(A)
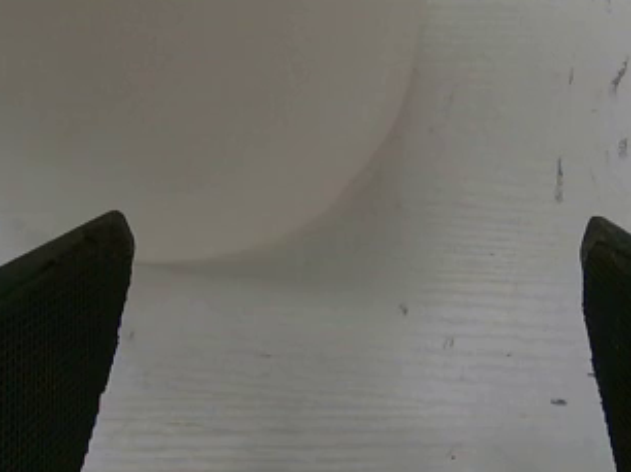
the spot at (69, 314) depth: 12.7cm
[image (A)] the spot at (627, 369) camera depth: 11.7cm
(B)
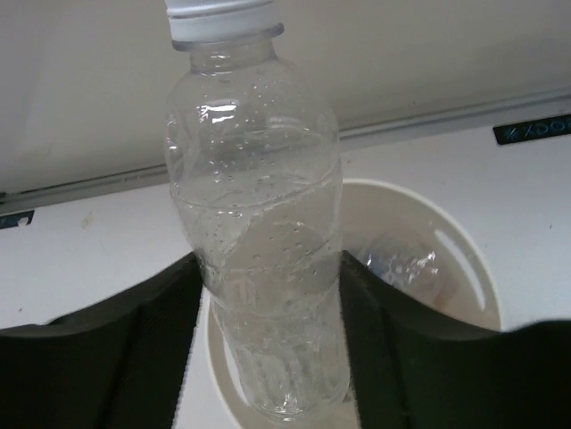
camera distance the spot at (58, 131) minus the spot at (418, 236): 31.7cm
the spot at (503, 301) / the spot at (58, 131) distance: 71.4cm
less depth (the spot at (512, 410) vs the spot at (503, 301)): the spot at (512, 410)
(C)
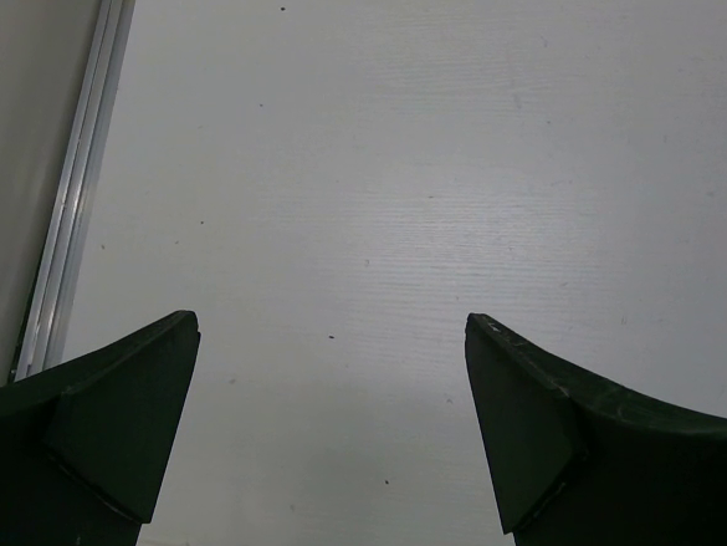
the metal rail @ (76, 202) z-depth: 46.0cm
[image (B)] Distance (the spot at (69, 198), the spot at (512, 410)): 82.6cm
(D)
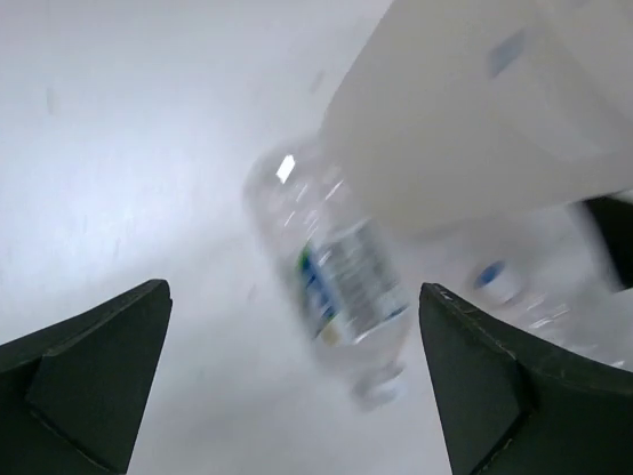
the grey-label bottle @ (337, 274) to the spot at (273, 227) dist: 8.3cm
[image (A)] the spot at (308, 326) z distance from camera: 24.7cm
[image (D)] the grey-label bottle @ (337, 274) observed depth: 30.7cm
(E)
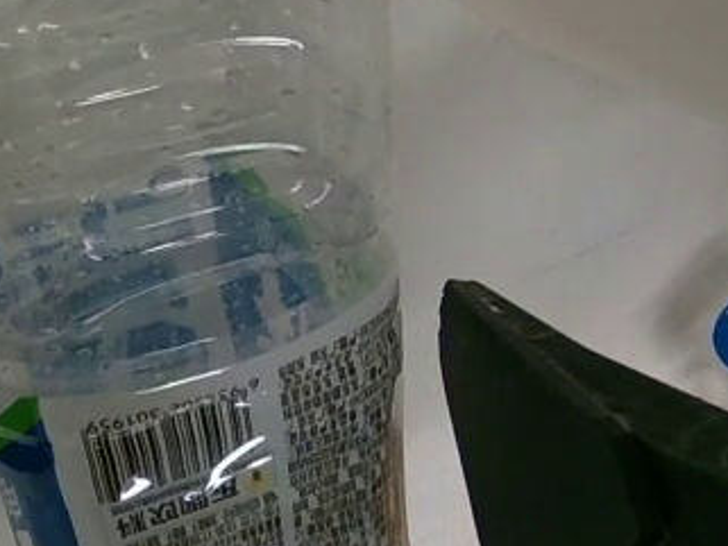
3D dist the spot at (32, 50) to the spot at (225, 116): 3.7cm
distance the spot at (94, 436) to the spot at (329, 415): 3.2cm
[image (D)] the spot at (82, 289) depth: 31.1cm
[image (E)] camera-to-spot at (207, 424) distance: 11.4cm
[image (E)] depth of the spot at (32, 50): 13.9cm
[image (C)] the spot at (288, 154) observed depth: 42.3cm
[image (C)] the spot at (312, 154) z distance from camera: 42.0cm
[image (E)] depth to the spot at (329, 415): 12.3cm
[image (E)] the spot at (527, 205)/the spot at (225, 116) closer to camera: the spot at (225, 116)
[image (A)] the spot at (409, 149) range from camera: 26.1cm
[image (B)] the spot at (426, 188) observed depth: 48.7cm
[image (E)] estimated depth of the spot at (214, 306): 11.6cm
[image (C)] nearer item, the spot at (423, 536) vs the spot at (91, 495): the spot at (91, 495)
